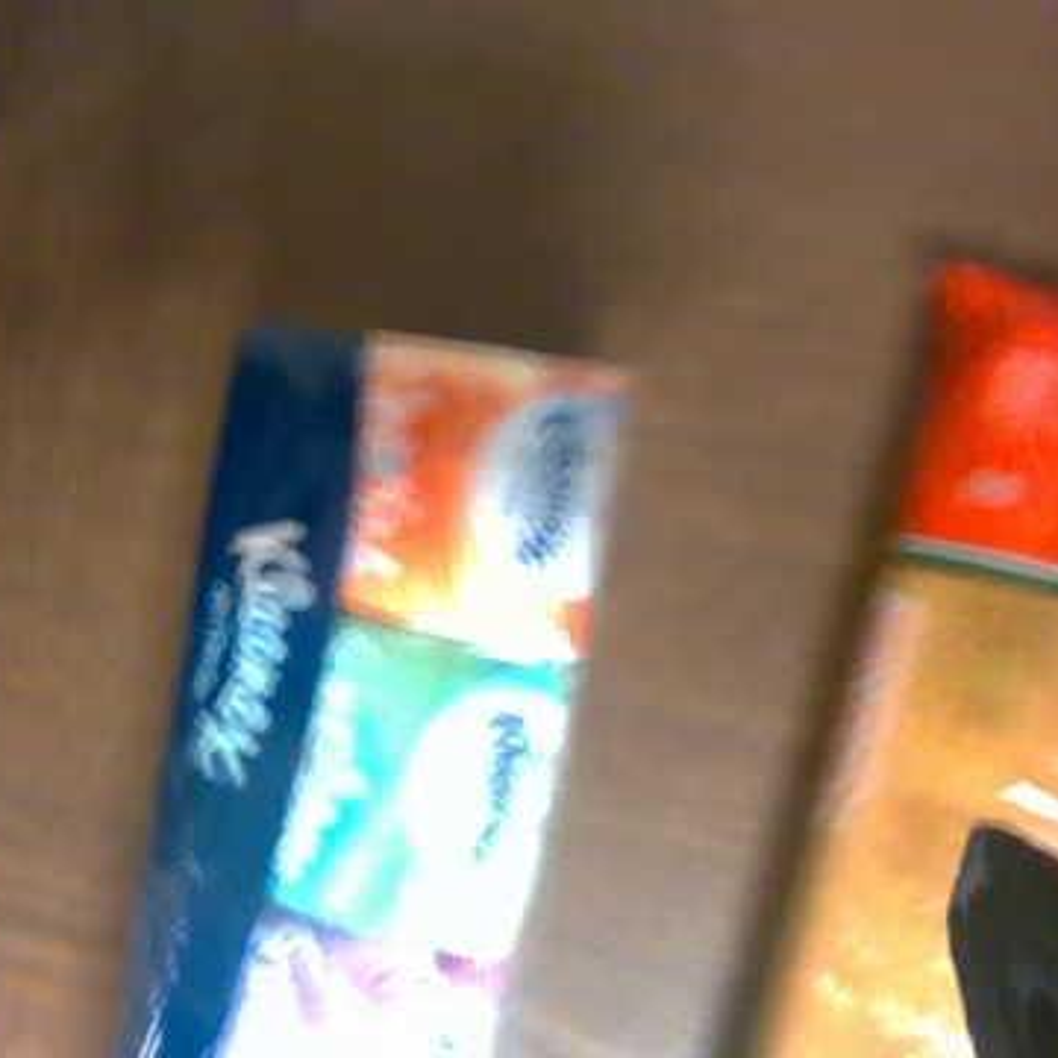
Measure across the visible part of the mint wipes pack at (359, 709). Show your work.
True size ≈ 6.7 cm
Edges: (182, 679), (562, 744)
Size in pixels = √((562 − 182)² + (744 − 679)²) = 386 px
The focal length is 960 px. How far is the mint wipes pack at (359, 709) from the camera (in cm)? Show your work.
Depth = focal length × true size ÷ size in pixels = 960 × 6.7 ÷ 386 = 16.7 cm
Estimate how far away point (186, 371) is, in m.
0.23
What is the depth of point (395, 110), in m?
0.23
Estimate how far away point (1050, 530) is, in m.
0.18
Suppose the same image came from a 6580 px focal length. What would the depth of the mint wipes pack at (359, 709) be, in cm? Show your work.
Depth = focal length × true size ÷ size in pixels = 6580 × 6.7 ÷ 386 = 114.2 cm
